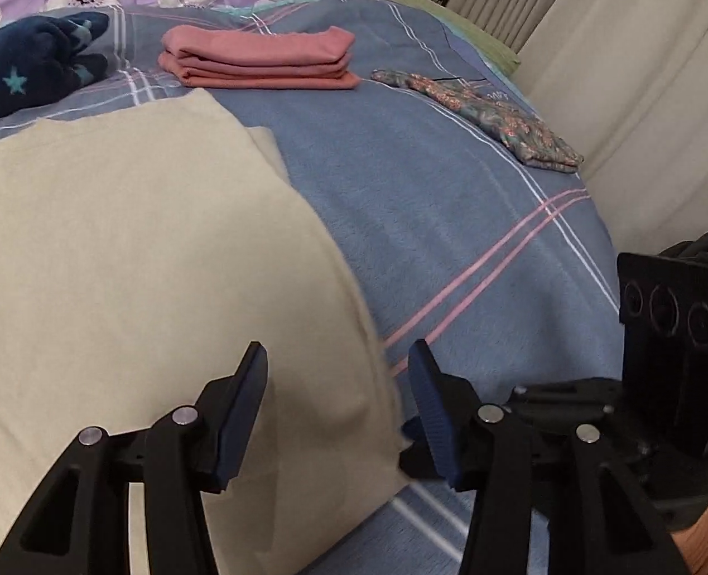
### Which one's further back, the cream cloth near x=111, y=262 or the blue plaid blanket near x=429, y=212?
The blue plaid blanket, I'd say.

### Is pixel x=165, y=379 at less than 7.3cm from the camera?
No.

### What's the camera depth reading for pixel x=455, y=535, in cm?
Maybe 13cm.

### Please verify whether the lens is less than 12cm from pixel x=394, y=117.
No.

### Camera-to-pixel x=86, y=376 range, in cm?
That's 10cm.

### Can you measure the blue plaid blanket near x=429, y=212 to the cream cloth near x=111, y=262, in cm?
It comes to 21cm.

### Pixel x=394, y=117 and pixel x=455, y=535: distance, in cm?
34cm or so.

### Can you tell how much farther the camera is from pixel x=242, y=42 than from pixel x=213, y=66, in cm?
Depth difference is 3cm.

